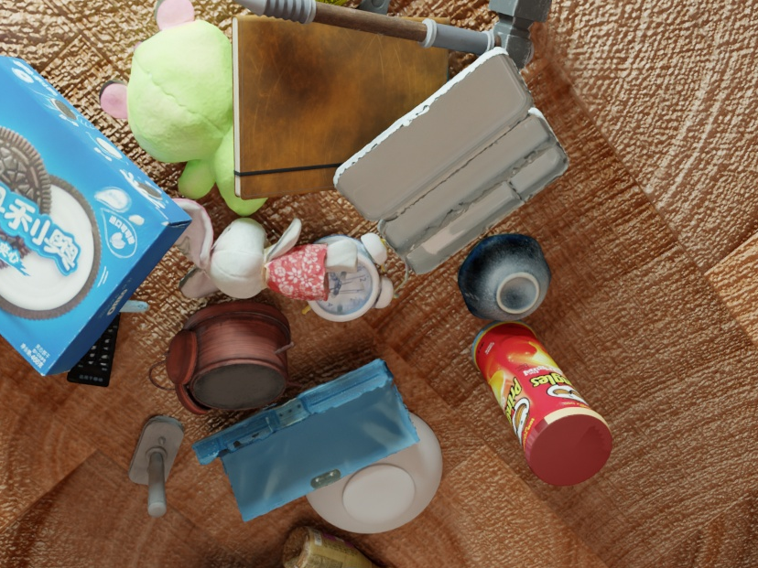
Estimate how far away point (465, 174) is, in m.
0.82
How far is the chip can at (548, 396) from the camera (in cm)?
90.8
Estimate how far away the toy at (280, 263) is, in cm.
84.2
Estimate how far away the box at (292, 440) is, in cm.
94.2
